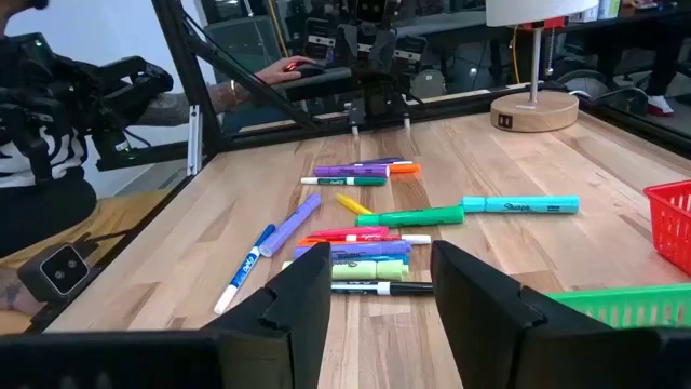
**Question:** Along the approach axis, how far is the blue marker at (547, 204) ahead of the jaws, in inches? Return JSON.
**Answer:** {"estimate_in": 9.6}

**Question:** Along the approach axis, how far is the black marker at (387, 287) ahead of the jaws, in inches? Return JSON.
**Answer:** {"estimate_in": 6.3}

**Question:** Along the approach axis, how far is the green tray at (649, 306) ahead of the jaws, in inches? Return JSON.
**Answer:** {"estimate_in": 2.7}

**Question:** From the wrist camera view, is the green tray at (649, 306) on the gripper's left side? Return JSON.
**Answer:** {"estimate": false}

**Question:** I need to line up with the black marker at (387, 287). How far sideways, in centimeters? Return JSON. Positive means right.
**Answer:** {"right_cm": 1.9}

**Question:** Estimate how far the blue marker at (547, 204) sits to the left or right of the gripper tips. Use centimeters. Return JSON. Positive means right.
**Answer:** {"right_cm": 19.2}

